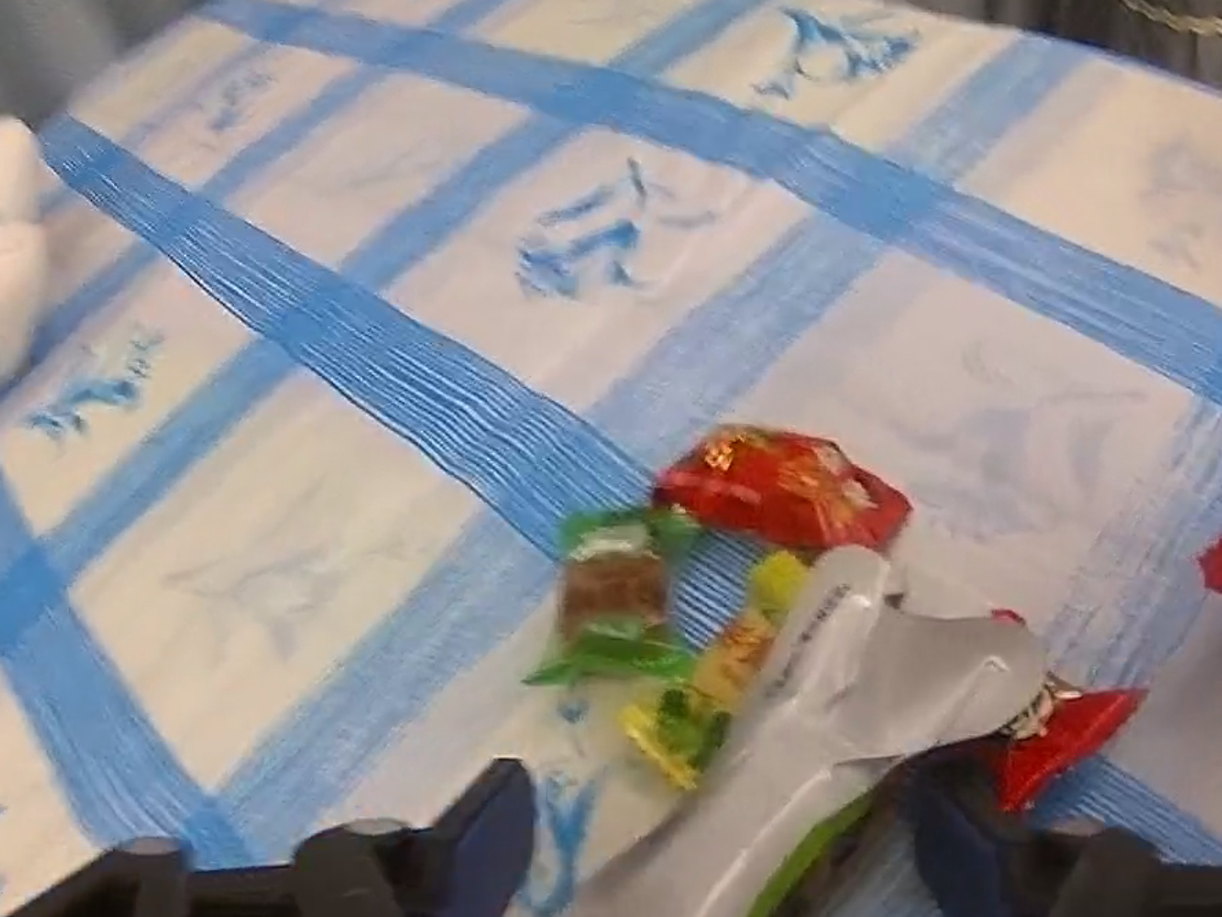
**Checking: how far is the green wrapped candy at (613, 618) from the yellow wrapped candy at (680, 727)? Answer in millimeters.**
approx. 24 mm

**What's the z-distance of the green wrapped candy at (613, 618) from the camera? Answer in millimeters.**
approx. 188 mm

